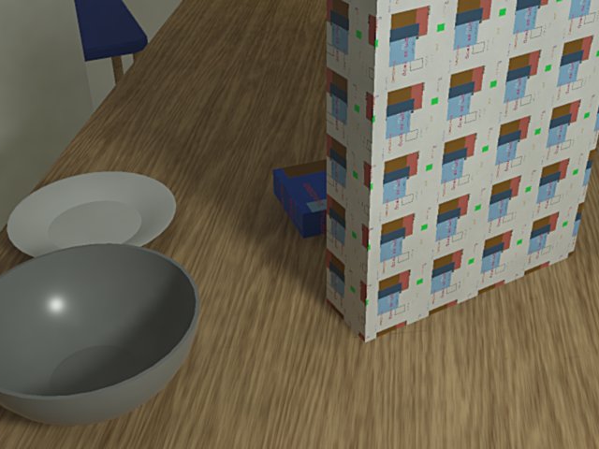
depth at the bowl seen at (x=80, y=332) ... 62 cm.
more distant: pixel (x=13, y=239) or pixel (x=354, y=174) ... Pixel (x=13, y=239).
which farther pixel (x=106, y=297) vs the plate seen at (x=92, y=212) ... The plate seen at (x=92, y=212).
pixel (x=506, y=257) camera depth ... 66 cm.
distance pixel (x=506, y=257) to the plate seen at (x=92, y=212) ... 39 cm.
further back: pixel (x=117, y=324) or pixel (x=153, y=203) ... Pixel (x=153, y=203).
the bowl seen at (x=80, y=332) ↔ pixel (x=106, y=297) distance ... 3 cm.
